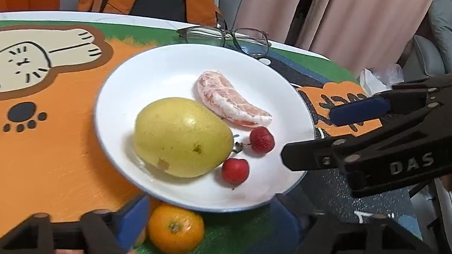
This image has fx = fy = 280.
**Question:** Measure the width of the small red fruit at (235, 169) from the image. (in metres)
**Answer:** 0.02 m

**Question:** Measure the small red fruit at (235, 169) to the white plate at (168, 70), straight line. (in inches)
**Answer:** 5 in

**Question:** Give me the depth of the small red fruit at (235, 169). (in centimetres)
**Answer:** 23 cm

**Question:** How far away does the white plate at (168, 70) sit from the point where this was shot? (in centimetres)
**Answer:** 30 cm

